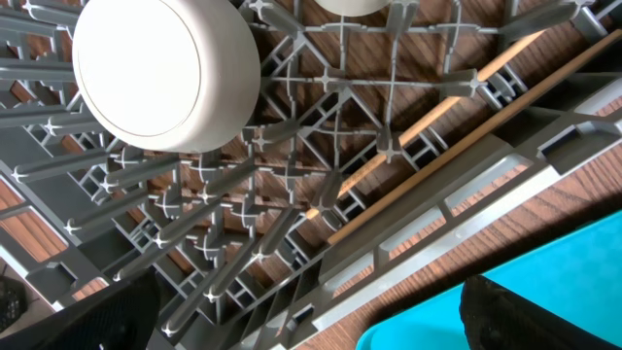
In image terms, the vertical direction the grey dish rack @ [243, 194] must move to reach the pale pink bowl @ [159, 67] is up.
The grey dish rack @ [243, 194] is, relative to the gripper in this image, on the left.
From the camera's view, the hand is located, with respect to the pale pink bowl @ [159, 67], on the right.
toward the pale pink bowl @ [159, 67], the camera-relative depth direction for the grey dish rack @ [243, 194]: closer
